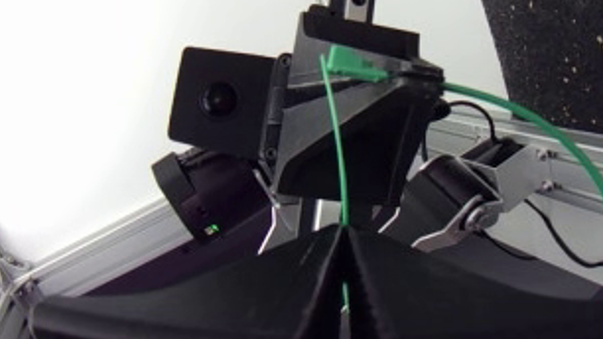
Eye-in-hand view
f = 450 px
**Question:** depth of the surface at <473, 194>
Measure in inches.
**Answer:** Approx. 17.1 inches

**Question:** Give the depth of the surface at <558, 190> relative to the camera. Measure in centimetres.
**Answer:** Approx. 42.8 centimetres

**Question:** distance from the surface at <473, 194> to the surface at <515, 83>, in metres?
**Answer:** Approx. 0.134 metres

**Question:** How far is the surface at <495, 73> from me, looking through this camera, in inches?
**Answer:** Approx. 19.1 inches

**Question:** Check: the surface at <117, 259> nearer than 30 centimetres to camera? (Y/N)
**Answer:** N

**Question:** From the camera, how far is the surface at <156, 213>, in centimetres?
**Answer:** Approx. 72.3 centimetres

